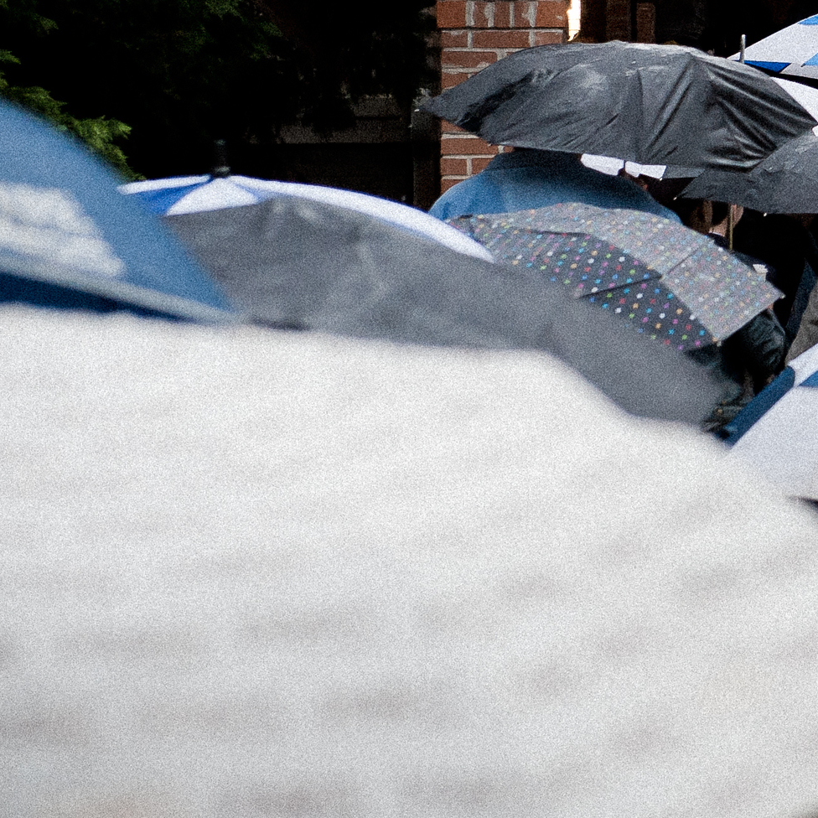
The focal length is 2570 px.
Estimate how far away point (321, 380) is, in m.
3.293
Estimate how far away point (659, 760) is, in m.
3.061
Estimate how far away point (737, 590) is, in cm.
321.9
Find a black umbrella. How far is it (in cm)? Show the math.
Pixel: (426, 297)
Edge pixels: (163, 220), (725, 387)
Size in pixels = √((725 - 163)² + (387 - 220)²) = 586 px
True size ≈ 105.9 cm
Distance from the camera = focal length · true size / size in pixels = 2570 · 105.9 / 586 = 464.4 cm
